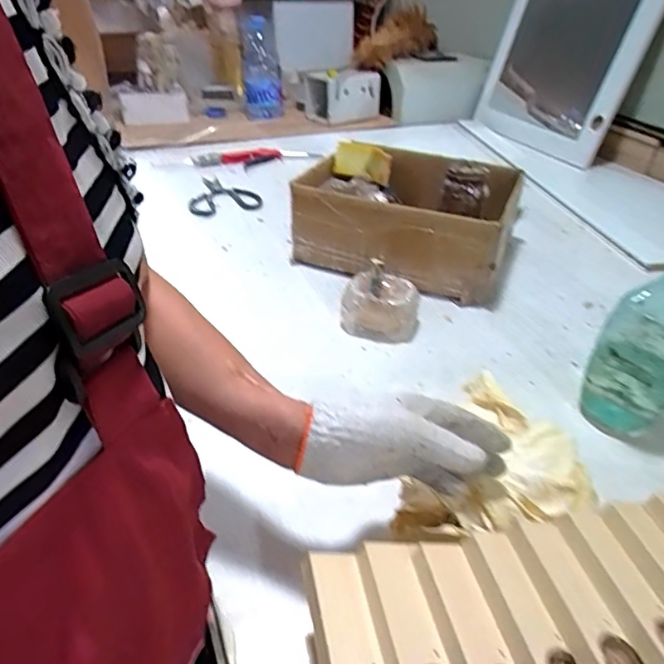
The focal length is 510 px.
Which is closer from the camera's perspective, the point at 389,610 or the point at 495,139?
the point at 389,610

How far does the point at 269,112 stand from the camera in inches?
59.43

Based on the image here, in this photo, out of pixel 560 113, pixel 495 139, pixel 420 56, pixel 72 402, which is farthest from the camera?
pixel 560 113

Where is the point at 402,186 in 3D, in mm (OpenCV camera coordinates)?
(127, -264, 933)

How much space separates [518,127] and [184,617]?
5.119ft

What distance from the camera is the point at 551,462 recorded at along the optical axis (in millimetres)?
463

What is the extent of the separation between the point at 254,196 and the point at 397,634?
90.3 centimetres

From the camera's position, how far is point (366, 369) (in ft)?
2.00

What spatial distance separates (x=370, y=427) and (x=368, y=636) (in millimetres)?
125

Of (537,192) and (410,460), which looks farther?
(537,192)

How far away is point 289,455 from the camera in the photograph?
1.181 ft

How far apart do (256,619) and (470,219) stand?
53.2 cm

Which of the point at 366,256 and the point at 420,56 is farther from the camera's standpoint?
the point at 420,56

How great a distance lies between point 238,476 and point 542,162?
4.201ft

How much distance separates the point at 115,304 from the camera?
0.18 m

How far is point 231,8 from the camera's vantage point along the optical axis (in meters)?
1.74

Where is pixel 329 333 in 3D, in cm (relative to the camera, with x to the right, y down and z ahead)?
(-0.3, 0.2, 69.2)

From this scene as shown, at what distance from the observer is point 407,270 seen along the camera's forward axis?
75.1cm

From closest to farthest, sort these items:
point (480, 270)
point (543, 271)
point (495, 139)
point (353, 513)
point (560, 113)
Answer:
point (353, 513)
point (480, 270)
point (543, 271)
point (495, 139)
point (560, 113)

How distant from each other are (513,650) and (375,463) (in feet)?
0.45

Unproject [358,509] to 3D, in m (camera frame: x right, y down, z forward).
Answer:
(0.024, 0.163, 0.462)

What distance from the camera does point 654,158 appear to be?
51.21 inches

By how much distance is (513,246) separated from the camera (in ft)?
2.98
